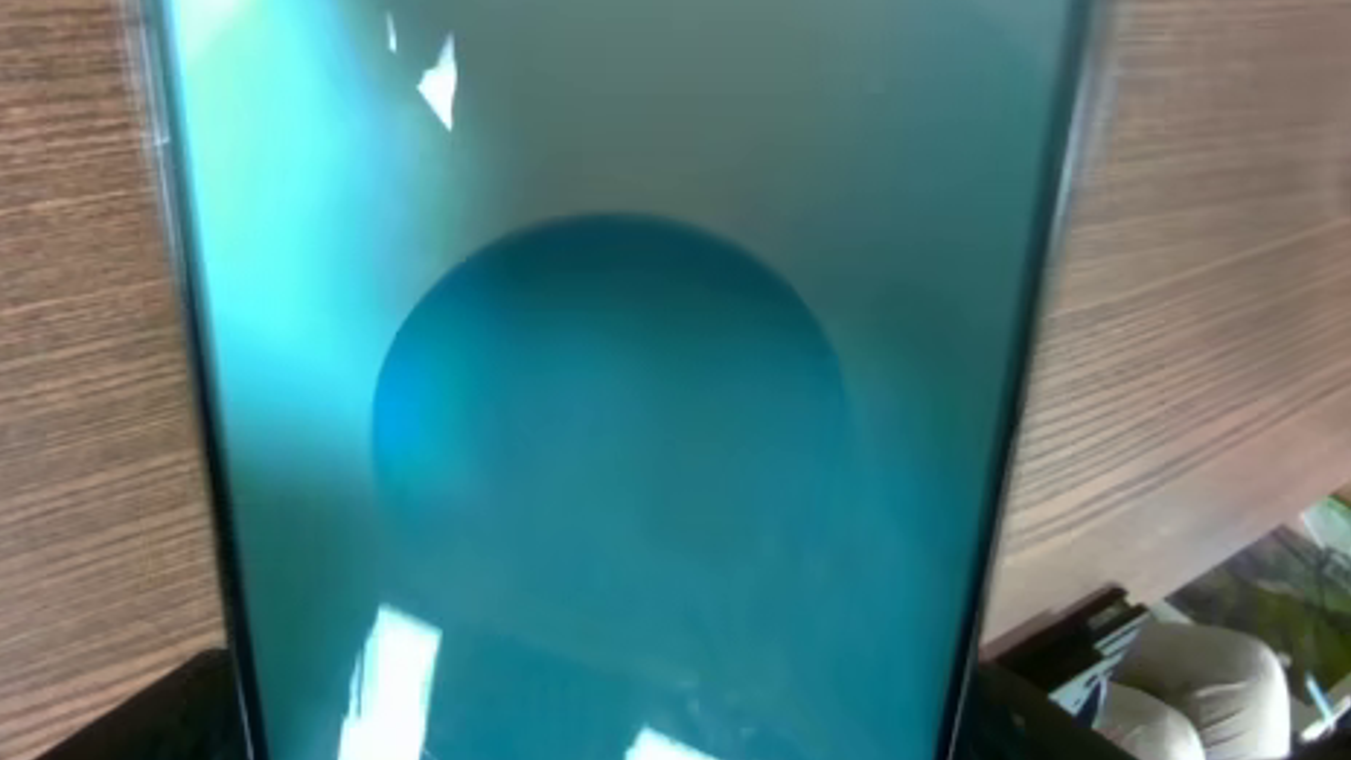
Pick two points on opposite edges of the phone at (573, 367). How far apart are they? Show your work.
True span ≈ 6.6 cm
Endpoints: (195, 364), (1022, 372)
Apparent span = sqrt((1022 - 195)^2 + (372 - 364)^2) = 827 px
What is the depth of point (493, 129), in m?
0.07
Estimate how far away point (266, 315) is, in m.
0.07
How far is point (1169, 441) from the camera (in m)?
0.41
